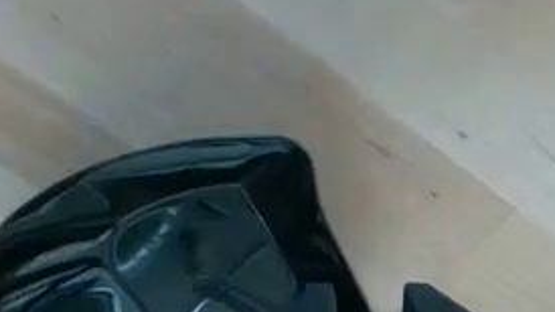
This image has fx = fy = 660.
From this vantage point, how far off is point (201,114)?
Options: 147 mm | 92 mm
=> 147 mm
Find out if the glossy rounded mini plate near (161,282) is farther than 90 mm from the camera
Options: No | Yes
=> Yes
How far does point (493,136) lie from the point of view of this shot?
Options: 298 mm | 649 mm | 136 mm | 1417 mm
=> 136 mm
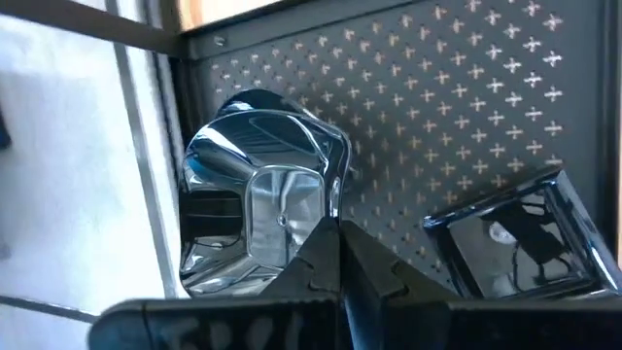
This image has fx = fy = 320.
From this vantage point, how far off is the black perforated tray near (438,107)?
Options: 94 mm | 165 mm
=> 165 mm
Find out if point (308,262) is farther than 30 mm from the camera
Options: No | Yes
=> Yes
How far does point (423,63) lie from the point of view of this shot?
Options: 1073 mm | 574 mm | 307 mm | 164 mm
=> 164 mm
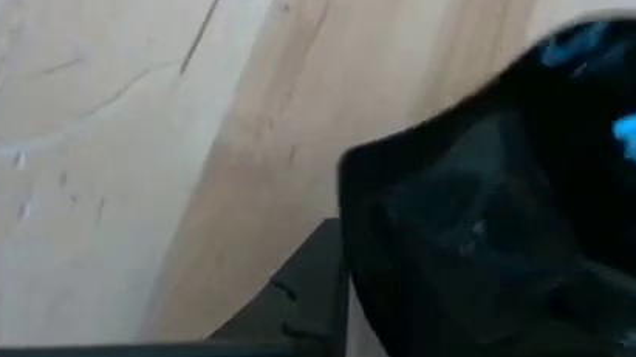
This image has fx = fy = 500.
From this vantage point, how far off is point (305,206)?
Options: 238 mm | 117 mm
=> 117 mm
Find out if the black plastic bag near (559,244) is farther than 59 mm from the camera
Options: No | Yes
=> Yes
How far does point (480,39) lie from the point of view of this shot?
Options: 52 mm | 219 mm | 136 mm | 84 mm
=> 136 mm
